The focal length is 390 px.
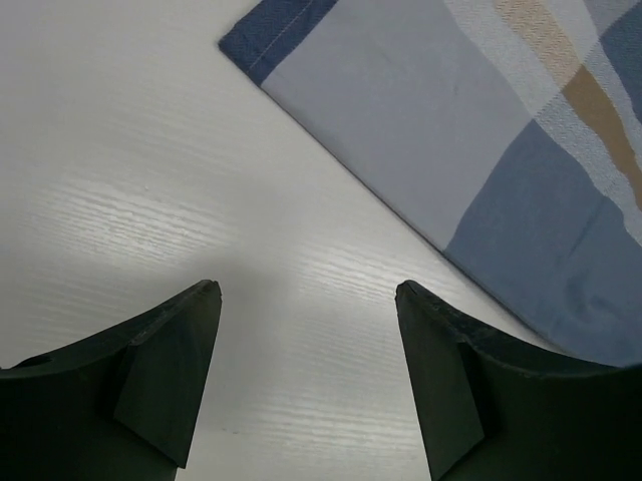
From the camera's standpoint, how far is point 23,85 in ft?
0.644

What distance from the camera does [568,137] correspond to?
0.293 metres

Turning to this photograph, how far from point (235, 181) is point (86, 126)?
0.080 meters

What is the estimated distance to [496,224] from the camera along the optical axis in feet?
0.888

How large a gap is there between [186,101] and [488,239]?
0.689ft

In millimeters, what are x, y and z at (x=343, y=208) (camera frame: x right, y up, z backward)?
(12, 23, -239)

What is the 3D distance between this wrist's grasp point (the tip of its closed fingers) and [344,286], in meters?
0.089

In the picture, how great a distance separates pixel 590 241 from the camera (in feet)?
0.970

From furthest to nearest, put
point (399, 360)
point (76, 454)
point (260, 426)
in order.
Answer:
point (399, 360) > point (260, 426) > point (76, 454)

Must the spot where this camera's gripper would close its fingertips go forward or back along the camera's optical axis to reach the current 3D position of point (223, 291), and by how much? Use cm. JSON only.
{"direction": "forward", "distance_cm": 6.7}

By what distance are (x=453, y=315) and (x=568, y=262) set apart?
23.4 cm

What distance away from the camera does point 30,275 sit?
191 millimetres

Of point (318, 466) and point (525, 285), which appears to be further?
point (525, 285)

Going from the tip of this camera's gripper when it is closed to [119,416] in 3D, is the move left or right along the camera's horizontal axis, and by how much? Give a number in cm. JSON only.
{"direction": "left", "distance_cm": 3.6}

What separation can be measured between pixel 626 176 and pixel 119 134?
36.6 centimetres

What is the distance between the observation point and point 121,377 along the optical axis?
8.1 cm

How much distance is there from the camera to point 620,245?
0.305 meters

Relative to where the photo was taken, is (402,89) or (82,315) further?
(402,89)

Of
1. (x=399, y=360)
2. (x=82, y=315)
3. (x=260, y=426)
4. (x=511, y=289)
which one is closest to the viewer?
(x=82, y=315)

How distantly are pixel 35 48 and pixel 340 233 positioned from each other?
0.615 feet

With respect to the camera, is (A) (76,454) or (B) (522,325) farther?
(B) (522,325)

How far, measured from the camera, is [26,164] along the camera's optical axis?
0.194 m

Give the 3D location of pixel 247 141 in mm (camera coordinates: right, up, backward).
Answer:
(-44, 60, -225)

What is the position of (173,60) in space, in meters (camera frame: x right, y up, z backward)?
(-0.084, 0.104, -0.217)

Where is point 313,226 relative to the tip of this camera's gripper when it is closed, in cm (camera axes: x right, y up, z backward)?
(0.0, 2.8, -8.4)

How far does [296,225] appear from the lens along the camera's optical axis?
230 millimetres

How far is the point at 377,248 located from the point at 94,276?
0.158 metres
